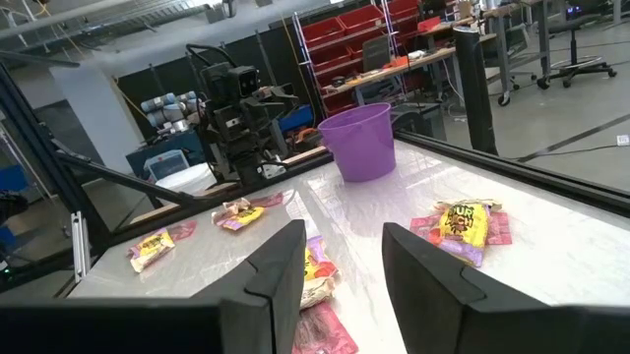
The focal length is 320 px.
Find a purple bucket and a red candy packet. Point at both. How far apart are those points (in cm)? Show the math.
Purple bucket: pixel (355, 131), depth: about 55.4 cm
Red candy packet: pixel (499, 235), depth: about 34.8 cm
Difference in the image plane: about 19.6 cm
Depth difference = 55.4 - 34.8 = 20.6 cm
Distance = sqrt(difference in the image plane^2 + depth difference^2) = sqrt(19.6^2 + 20.6^2) = 28.4 cm
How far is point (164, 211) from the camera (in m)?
0.775
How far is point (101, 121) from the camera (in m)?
4.557
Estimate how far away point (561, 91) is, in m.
3.252
